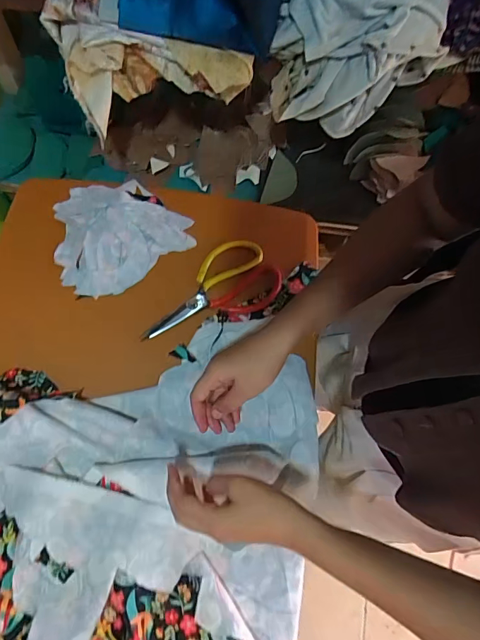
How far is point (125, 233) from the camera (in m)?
0.593
